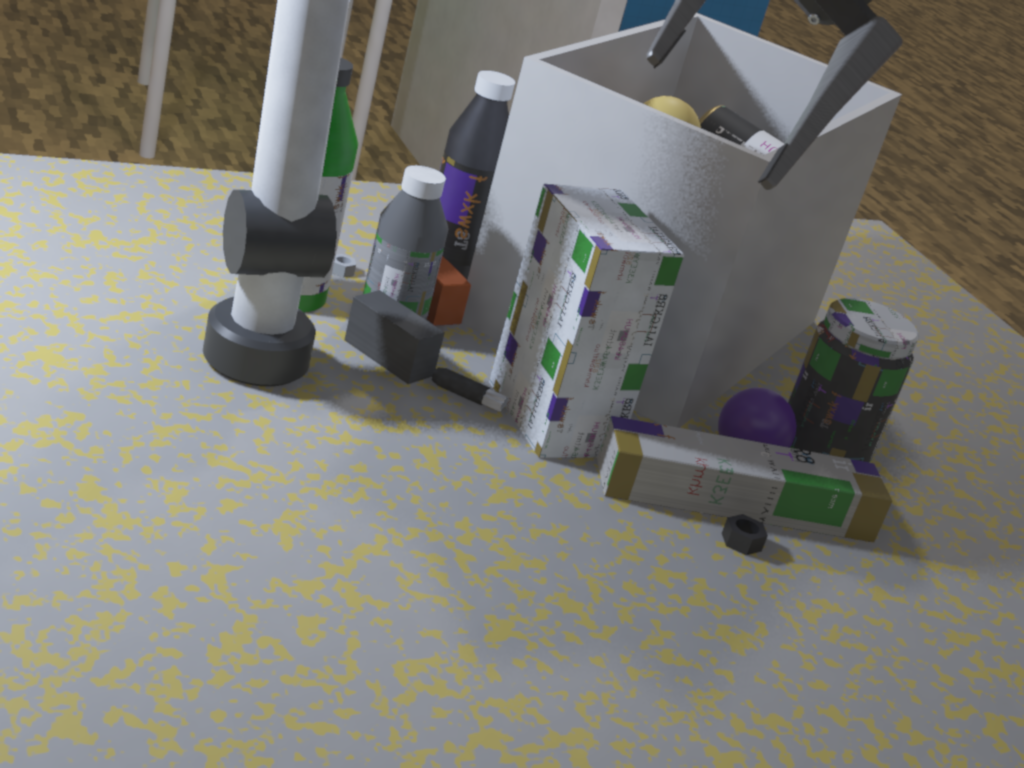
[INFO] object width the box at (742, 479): 0.054 meters
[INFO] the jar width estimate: 0.071 meters
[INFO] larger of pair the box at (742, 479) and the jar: the box
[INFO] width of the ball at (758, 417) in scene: 0.053 meters
